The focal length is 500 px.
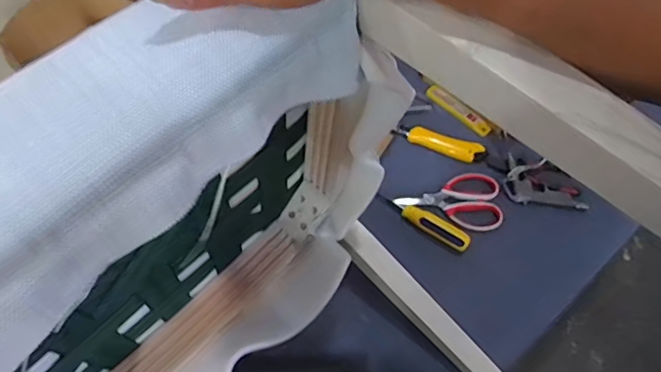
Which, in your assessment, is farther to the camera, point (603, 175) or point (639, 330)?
point (639, 330)

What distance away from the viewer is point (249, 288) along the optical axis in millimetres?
681

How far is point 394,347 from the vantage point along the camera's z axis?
0.748 meters

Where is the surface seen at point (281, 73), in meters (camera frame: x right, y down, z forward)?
(-0.032, -0.073, 0.325)

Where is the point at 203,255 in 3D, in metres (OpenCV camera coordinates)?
(-0.157, 0.085, 0.616)

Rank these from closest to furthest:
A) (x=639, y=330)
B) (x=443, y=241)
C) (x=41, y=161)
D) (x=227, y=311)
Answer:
(x=41, y=161) < (x=227, y=311) < (x=443, y=241) < (x=639, y=330)

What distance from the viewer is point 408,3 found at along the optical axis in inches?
12.26

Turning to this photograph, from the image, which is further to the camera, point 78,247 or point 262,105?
point 262,105

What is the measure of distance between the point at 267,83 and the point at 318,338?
20.52 inches

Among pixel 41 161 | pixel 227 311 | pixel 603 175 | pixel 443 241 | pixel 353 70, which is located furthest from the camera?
pixel 443 241

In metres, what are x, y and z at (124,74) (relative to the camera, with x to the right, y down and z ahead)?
(-0.117, -0.063, 0.282)

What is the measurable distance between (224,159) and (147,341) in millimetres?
435

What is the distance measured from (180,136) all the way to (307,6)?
0.365 feet

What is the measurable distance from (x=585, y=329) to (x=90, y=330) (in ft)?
4.658

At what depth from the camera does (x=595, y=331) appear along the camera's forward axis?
4.851ft

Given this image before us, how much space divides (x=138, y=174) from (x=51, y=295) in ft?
0.264

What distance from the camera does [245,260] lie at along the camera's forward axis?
26.91 inches

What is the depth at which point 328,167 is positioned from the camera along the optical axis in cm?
60.0

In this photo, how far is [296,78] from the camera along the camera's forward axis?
33.7 cm

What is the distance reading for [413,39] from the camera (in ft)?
1.076

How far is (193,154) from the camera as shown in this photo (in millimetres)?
303

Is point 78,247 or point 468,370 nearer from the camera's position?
point 78,247

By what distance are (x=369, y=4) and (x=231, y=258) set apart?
17.63 inches
